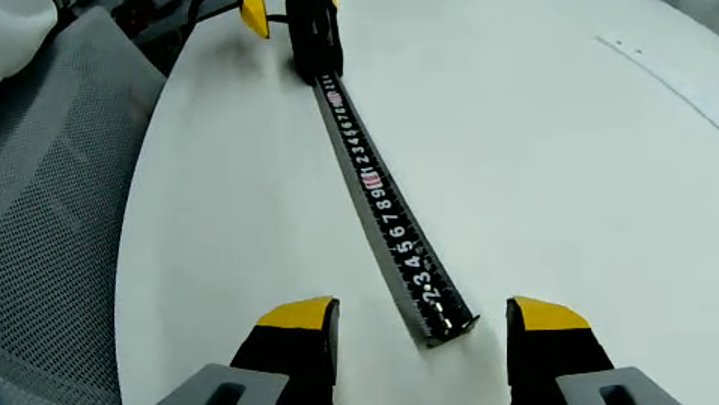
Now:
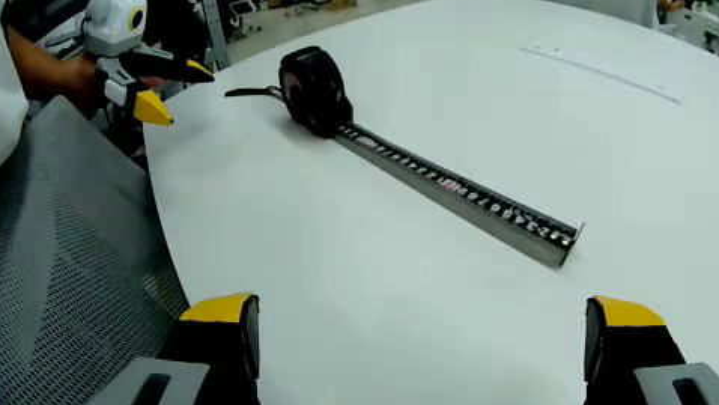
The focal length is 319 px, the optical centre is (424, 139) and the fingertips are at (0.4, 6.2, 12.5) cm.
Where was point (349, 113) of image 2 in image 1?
[339, 62]
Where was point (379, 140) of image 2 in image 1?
[347, 101]
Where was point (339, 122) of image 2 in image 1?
[326, 70]
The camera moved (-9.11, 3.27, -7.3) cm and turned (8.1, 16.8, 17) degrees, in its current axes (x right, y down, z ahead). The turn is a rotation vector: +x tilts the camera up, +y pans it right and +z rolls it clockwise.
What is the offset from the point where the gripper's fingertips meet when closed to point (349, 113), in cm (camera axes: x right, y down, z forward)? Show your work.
Match in image 1: (339, 62)
Lens distortion: small
With the camera's turn undone = (339, 62) rotated by (-8.1, -16.8, -17) degrees = (216, 147)
Parallax in x = 216 − 349 = -133 px
Pixels from centre = 216 − 424 = -208 px
Depth = (focal length × move right − pixels from centre × move ahead) / parallax = (319 × (-9.11) − (-208) × (-7.3)) / (-133) = (-2906.09 − 1518.4) / (-133) = -4424.49 / (-133) = 33.3 cm
Right of the camera ≈ -8.0 cm
Down from the camera ≈ -2.8 cm
From the fingertips = (right, down, depth) − fingertips = (-8.0, -2.8, 33.3) − (0.4, 6.2, 12.5) = (-8.4, -9.0, 20.8) cm
Between the fingers? no
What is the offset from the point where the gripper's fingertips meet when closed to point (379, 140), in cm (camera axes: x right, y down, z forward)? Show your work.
Match in image 1: (347, 101)
Lens distortion: small
With the camera's turn undone = (347, 101) rotated by (-8.1, -16.8, -17) degrees = (236, 186)
Parallax in x = 236 − 379 = -143 px
Pixels from centre = 236 − 424 = -188 px
Depth = (focal length × move right − pixels from centre × move ahead) / parallax = (319 × (-9.11) − (-188) × (-7.3)) / (-143) = (-2906.09 − 1372.4) / (-143) = -4278.49 / (-143) = 29.9 cm
Right of the camera = (x − centre x) × depth / focal length = (379 − 424) × 29.9 / 319 = -4.2 cm
Down from the camera = (y − centre y) × depth / focal length = (140 − 139) × 29.9 / 319 = 0.1 cm
From the fingertips = (right, down, depth) − fingertips = (-4.2, 0.1, 29.9) − (0.4, 6.2, 12.5) = (-4.6, -6.1, 17.4) cm
Between the fingers? no
